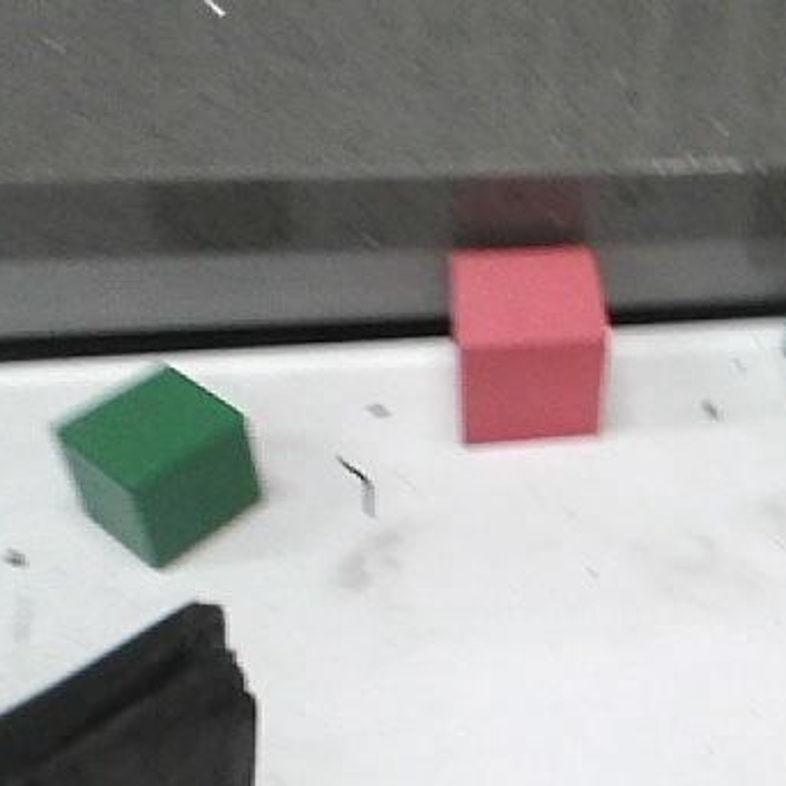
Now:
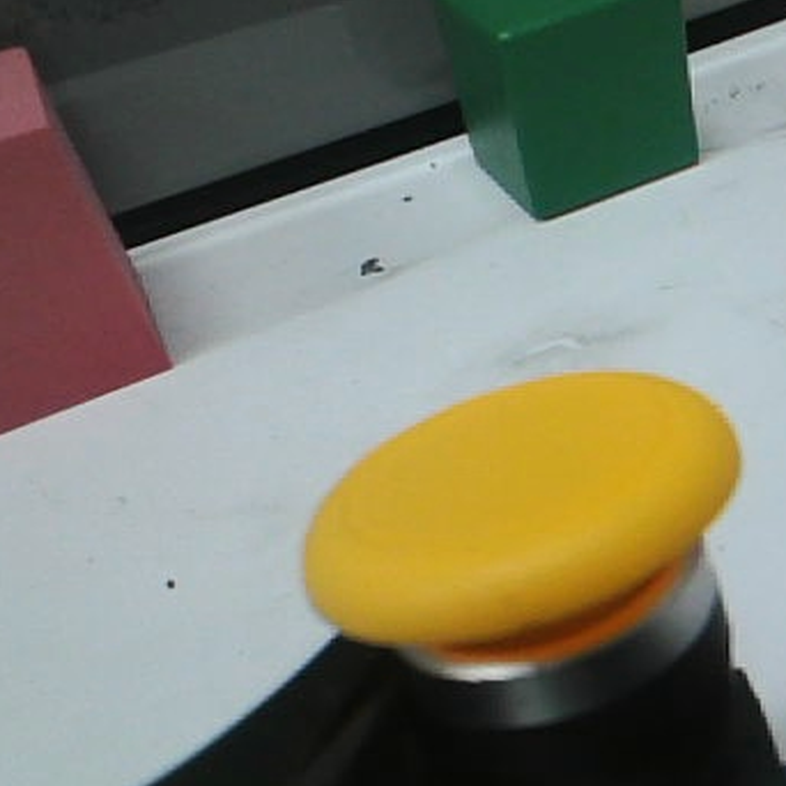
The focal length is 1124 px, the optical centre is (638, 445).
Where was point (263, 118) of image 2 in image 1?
[676, 287]
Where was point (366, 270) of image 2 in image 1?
[707, 413]
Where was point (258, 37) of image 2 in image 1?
[693, 252]
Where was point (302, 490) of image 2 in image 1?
[658, 547]
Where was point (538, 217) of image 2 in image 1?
out of view
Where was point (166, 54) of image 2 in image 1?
[644, 250]
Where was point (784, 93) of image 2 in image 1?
out of view
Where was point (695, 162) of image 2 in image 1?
out of view
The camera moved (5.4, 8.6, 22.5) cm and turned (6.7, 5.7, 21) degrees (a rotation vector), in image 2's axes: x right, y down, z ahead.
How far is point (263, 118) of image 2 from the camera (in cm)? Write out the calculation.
In image 1: (676, 287)
Lens distortion: small
With the camera's turn undone = (676, 287) rotated by (-6.7, -5.7, -21) degrees = (531, 433)
Disparity in y = 433 - 118 = 315 px
Pixels from centre = 433 - 445 = -12 px
Depth = (focal length * move down - pixels from centre * move ahead) / disparity = (1124 * 8.6 - (-12) * 22.5) / 315 = (9666.4 - (-270)) / 315 = 9936.4 / 315 = 31.5 cm
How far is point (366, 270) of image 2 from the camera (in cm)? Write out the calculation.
In image 1: (707, 413)
Lens distortion: small
With the camera's turn undone = (707, 413) rotated by (-6.7, -5.7, -21) degrees = (605, 539)
Disparity in y = 539 - 270 = 269 px
Pixels from centre = 539 - 445 = 94 px
Depth = (focal length * move down - pixels from centre * move ahead) / disparity = (1124 * 8.6 - 94 * 22.5) / 269 = (9666.4 - 2115) / 269 = 7551.4 / 269 = 28.1 cm
